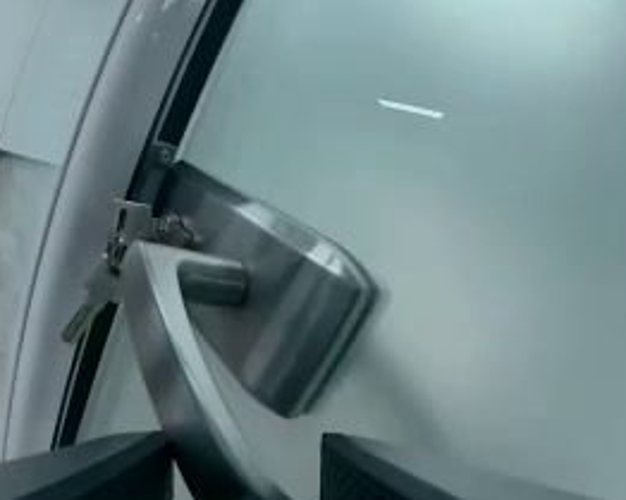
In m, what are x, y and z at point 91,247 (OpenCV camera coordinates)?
(-0.145, -0.002, 0.209)

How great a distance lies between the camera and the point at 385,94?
0.130m

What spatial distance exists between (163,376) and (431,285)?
83 mm

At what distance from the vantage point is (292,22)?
0.167 metres

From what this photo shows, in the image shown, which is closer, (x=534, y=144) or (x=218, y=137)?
(x=534, y=144)

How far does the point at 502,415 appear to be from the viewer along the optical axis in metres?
0.091

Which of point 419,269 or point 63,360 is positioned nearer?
point 419,269

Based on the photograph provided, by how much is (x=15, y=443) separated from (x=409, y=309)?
35.2 cm

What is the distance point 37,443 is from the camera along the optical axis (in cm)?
23.4

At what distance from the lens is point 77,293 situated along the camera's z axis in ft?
0.698

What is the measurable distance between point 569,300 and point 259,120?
5.79 inches

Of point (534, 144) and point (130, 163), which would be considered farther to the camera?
point (130, 163)

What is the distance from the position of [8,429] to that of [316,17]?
400 millimetres

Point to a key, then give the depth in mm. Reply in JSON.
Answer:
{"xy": [101, 283], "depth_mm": 151}

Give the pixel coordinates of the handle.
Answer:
(194, 395)

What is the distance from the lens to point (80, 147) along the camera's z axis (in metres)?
0.196

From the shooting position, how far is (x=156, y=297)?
0.312 ft

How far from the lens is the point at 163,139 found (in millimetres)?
212

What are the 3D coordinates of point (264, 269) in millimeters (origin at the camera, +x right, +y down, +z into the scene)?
(-18, 7, 132)
